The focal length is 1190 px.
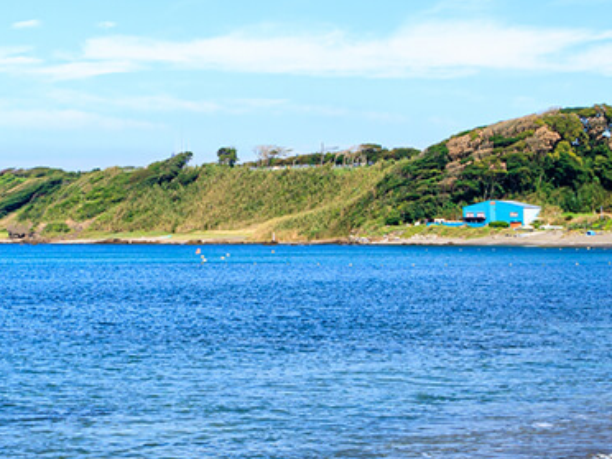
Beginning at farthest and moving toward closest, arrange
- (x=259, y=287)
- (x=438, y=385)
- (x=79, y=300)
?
1. (x=259, y=287)
2. (x=79, y=300)
3. (x=438, y=385)

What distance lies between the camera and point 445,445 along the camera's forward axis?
18.0 m

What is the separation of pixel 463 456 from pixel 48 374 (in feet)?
45.3

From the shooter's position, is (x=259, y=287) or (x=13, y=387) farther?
(x=259, y=287)

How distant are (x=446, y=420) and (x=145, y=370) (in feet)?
33.6

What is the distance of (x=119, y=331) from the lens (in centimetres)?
4150

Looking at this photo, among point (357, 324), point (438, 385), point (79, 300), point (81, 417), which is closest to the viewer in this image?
point (81, 417)

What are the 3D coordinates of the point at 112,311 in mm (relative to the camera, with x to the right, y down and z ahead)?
(-8709, 3682, 53176)

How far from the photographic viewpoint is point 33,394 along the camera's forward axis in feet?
79.9

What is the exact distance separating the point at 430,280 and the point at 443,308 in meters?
28.0

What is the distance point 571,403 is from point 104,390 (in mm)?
9357

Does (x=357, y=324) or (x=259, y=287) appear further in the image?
(x=259, y=287)

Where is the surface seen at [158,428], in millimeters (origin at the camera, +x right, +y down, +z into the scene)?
(-2441, 3254, 19682)

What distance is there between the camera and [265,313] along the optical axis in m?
50.5

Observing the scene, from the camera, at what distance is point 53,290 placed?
74.3 m

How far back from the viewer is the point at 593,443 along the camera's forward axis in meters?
18.1

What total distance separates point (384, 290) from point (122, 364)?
39.8m

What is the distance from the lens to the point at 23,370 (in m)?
28.9

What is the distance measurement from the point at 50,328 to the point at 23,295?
26018mm

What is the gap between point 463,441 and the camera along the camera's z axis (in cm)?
1832

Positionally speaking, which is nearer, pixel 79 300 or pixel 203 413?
pixel 203 413

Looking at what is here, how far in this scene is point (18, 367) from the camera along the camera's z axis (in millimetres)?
29684

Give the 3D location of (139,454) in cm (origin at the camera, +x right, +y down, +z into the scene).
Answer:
(-243, 323, 1728)
